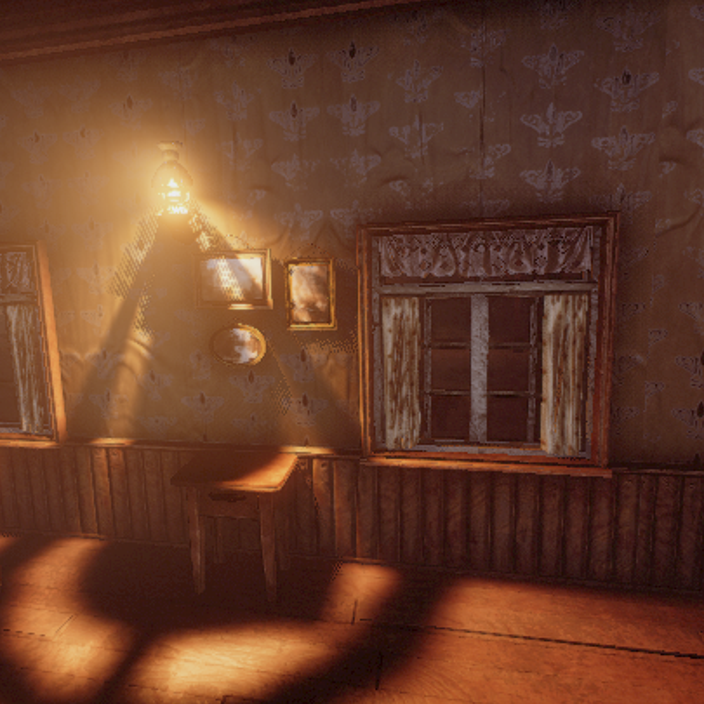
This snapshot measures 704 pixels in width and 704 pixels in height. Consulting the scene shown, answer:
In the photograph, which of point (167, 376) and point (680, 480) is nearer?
point (680, 480)

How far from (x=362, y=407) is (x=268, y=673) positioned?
1699 millimetres

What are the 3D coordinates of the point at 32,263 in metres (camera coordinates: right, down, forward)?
(-2.50, -0.69, 4.08)

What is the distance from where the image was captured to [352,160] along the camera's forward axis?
3684 mm

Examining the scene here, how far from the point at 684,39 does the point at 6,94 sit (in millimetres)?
4517

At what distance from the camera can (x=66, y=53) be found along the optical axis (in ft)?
12.1

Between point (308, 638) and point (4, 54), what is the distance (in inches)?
178

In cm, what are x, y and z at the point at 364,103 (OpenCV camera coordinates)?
(6, -162, 361)

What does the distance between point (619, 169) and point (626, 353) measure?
3.71ft

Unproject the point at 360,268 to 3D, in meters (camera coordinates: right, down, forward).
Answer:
(0.04, -0.56, 3.72)

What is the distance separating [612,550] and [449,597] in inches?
44.2

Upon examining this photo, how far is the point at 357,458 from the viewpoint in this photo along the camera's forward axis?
4.03 meters

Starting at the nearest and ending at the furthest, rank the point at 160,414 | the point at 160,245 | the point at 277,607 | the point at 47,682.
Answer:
the point at 47,682, the point at 277,607, the point at 160,245, the point at 160,414

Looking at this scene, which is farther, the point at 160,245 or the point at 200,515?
the point at 160,245

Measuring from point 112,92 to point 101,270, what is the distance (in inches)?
50.4

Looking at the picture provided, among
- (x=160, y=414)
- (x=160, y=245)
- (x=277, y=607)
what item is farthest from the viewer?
(x=160, y=414)

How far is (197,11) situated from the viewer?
3.53 meters

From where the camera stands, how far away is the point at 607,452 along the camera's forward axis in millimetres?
3760

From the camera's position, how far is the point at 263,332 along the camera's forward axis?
3.99 m

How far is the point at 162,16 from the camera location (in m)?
3.57

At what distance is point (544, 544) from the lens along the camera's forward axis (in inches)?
156

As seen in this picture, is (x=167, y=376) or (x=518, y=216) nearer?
(x=518, y=216)

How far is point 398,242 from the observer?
369 cm
